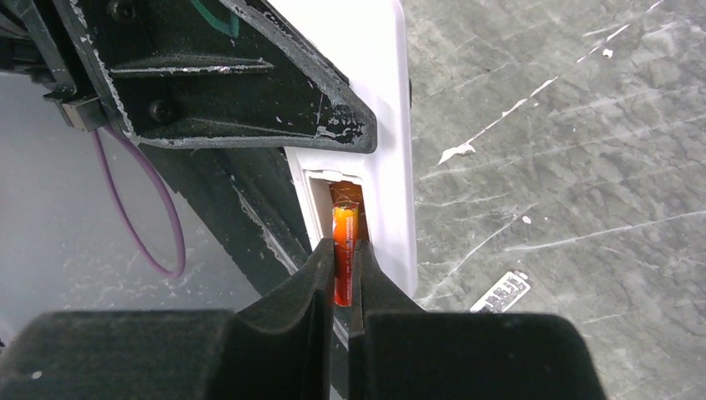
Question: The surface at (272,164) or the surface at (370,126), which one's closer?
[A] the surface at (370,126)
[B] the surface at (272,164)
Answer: [A] the surface at (370,126)

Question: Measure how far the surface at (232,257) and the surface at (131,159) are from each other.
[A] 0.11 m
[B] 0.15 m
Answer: [B] 0.15 m

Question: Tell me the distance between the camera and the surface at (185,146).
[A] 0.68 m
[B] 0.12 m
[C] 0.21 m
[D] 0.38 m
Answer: [B] 0.12 m

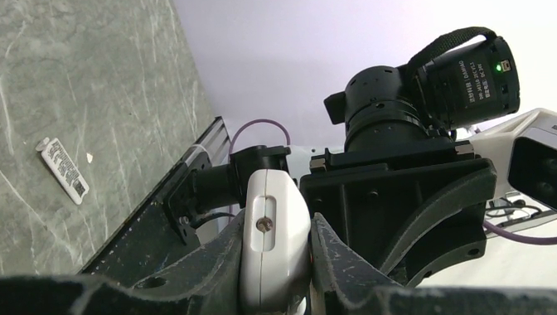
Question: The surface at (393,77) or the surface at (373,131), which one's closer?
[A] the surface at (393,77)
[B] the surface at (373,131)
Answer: [B] the surface at (373,131)

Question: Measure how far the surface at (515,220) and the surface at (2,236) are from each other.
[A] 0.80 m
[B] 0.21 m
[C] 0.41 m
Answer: [A] 0.80 m

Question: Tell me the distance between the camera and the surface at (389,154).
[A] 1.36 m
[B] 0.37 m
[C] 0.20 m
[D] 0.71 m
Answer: [C] 0.20 m

